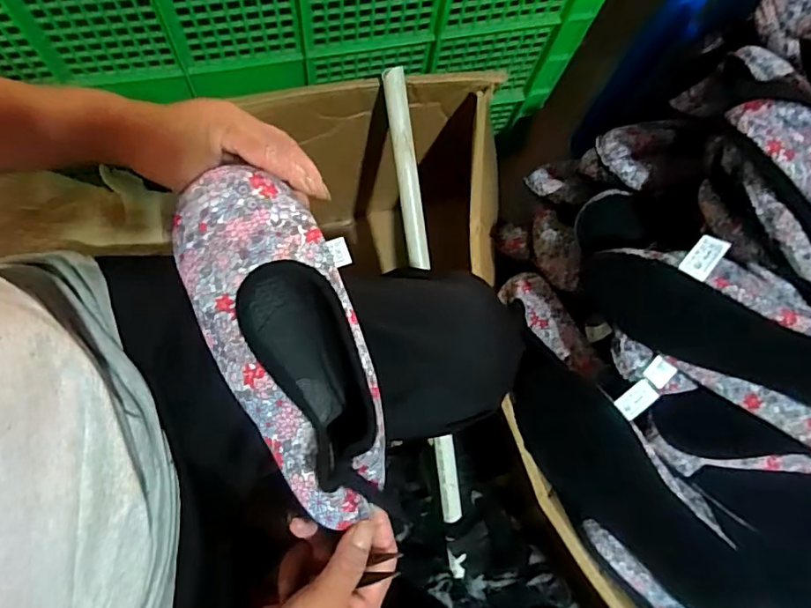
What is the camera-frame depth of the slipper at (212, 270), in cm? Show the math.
Edge pixels: (216, 166), (357, 519)
True size across the line of sight ≈ 25.6 cm
Size in pixels = √((357 - 216)² + (519 - 166)²) = 380 px
Focal length ≈ 560 px
Depth = focal length × true size / size in pixels = 560 × 25.6 / 380 = 37.7 cm
